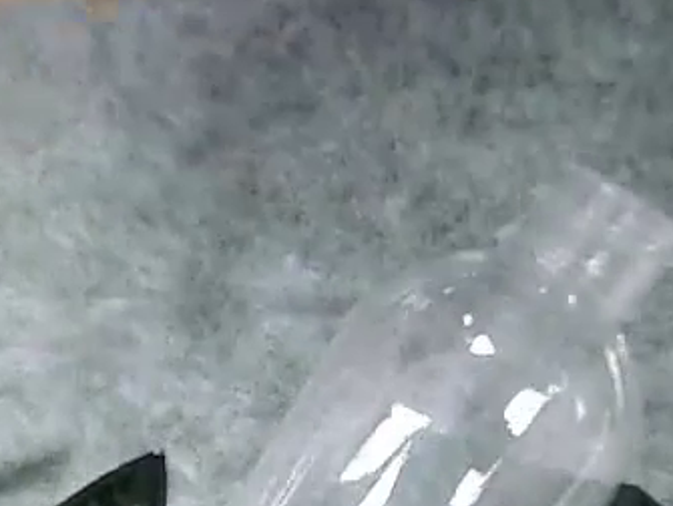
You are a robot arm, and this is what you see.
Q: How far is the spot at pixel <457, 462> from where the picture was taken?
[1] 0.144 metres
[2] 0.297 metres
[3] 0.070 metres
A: 1
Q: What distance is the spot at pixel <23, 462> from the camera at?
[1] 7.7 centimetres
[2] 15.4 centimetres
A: 2
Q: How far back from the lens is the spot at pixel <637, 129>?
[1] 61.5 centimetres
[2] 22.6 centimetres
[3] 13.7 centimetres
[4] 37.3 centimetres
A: 3
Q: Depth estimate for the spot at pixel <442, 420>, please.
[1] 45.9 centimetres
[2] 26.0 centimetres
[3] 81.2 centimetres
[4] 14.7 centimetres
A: 4
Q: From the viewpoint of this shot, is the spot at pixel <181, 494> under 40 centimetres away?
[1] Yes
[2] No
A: 1
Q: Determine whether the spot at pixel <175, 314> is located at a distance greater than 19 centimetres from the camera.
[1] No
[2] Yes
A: 1
